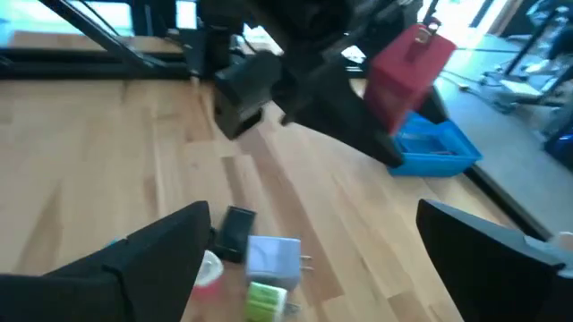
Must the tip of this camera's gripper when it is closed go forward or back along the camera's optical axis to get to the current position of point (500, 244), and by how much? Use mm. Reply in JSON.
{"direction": "back", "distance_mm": 39}

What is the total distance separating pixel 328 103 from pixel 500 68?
4071 mm

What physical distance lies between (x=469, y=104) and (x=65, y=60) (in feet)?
9.89

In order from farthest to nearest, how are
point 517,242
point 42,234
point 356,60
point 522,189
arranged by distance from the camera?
1. point 522,189
2. point 356,60
3. point 42,234
4. point 517,242

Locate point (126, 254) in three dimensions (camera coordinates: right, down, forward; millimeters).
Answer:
(-37, 21, 65)

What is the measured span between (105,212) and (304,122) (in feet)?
0.90

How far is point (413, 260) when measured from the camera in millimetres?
363

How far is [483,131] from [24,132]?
108.79 inches

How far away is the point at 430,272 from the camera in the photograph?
35.6 centimetres

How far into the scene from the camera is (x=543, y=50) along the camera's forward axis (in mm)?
2918

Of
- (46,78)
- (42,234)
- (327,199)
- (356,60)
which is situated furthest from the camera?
(356,60)

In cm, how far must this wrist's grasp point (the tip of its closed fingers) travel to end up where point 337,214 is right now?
29.4

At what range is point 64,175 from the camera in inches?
13.80

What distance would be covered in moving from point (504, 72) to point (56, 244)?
3936mm

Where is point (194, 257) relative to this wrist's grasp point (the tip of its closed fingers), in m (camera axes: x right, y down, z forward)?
(-0.042, 0.012, -0.017)

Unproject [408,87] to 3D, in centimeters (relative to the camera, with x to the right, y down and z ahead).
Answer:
(5.7, -3.6, 14.2)

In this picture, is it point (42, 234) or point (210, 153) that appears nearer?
point (42, 234)

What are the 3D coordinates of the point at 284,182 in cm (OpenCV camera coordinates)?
(-1.1, 3.0, 41.7)

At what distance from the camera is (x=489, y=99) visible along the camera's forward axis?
2818 millimetres

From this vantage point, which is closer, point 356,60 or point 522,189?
point 356,60

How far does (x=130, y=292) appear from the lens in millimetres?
61

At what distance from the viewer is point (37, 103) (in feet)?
1.41

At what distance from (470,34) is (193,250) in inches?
181.15

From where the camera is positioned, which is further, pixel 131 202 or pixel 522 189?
pixel 522 189

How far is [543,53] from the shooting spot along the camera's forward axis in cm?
292.9

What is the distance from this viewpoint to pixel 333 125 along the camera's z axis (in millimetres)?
180

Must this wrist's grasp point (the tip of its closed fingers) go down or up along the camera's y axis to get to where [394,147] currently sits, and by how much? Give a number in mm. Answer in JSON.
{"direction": "up", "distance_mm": 27}
